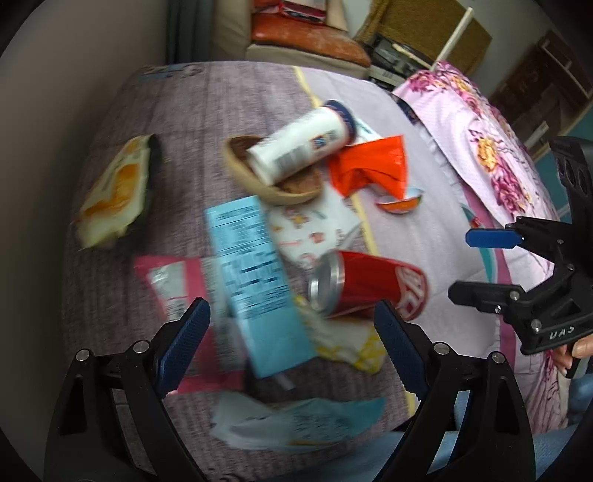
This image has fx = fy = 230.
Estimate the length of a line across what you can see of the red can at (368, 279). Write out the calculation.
Real size ≈ 4.1 cm
Endpoints: (367, 308), (369, 254)
Size in pixels = √((369 - 367)² + (308 - 254)²) = 54 px
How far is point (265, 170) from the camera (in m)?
0.19
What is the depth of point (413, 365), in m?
0.07
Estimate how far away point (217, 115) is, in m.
0.26
